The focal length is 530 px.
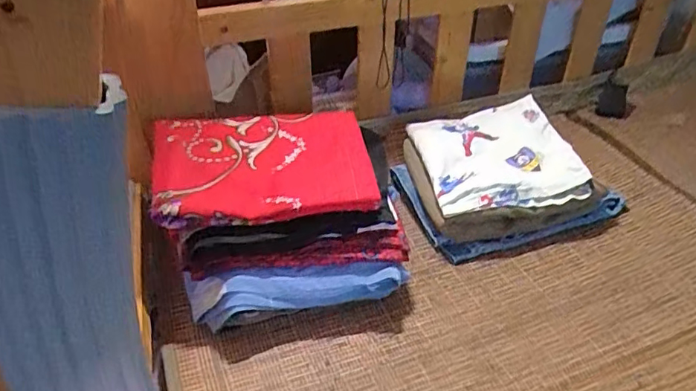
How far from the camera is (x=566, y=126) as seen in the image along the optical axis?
0.95 meters

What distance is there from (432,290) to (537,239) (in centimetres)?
17.6

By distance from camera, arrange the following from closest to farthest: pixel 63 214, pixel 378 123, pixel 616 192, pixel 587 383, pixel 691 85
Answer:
pixel 63 214 → pixel 587 383 → pixel 616 192 → pixel 378 123 → pixel 691 85

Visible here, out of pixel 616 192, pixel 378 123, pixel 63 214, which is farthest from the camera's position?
pixel 378 123

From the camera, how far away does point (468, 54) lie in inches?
34.77

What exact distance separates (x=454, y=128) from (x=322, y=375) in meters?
0.40

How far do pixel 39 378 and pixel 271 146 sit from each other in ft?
1.29

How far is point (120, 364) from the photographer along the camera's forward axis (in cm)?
31.9

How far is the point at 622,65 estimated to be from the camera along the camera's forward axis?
990mm

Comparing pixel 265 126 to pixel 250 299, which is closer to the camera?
pixel 250 299

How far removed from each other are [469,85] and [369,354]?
526 mm

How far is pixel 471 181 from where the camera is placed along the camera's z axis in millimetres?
710

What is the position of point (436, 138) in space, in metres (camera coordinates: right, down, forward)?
(0.128, -0.083, 0.775)

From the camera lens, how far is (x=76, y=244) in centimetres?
26.5

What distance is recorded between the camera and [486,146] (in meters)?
0.77

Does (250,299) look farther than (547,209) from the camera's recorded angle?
No

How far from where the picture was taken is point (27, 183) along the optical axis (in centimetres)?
23.4

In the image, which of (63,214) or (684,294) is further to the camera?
(684,294)

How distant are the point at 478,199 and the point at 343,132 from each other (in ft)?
0.64

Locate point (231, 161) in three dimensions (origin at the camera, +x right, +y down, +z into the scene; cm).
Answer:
(-13.8, -4.0, 63.3)

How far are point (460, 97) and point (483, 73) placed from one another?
0.183 feet

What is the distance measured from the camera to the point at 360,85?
33.54 inches

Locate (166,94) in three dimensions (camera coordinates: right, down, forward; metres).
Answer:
(-0.305, -0.170, 0.897)
